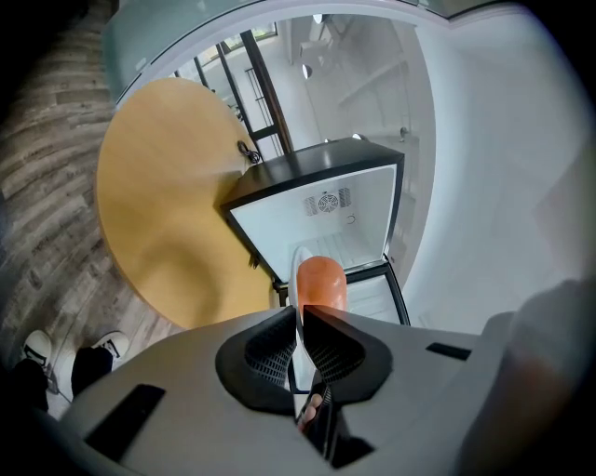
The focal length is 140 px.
Which object lies further away from the lens, the spot at pixel (x=360, y=208) or the spot at pixel (x=326, y=113)?
The spot at pixel (x=326, y=113)
Compute the depth of the spot at pixel (x=224, y=332) in camera coordinates. I need it in m.
0.065 m
Estimate the distance between the camera and the spot at pixel (x=229, y=276). I need it in m.
0.331 m
nearer the camera? the spot at pixel (x=230, y=349) or the spot at pixel (x=390, y=228)
The spot at pixel (x=230, y=349)
Work out how far the spot at pixel (x=230, y=349) is from the spot at pixel (x=229, y=276). I need it in m.
0.319 m
depth of the spot at pixel (x=320, y=137)
I need it in m.
3.360 m
